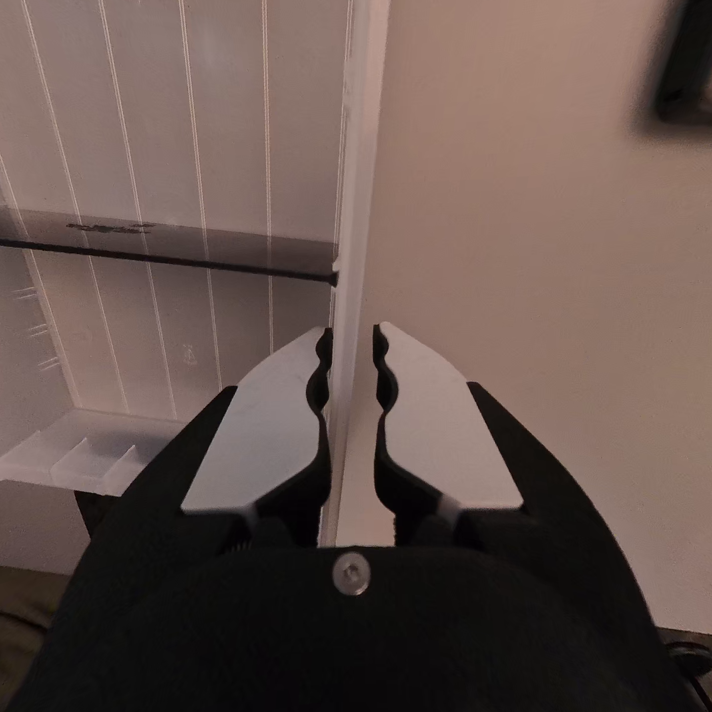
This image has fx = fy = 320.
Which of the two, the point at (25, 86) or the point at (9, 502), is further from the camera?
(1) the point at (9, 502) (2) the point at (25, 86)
1
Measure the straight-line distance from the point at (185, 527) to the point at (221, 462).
1.5 centimetres.
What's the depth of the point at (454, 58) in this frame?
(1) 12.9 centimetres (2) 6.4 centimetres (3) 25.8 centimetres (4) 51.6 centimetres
1
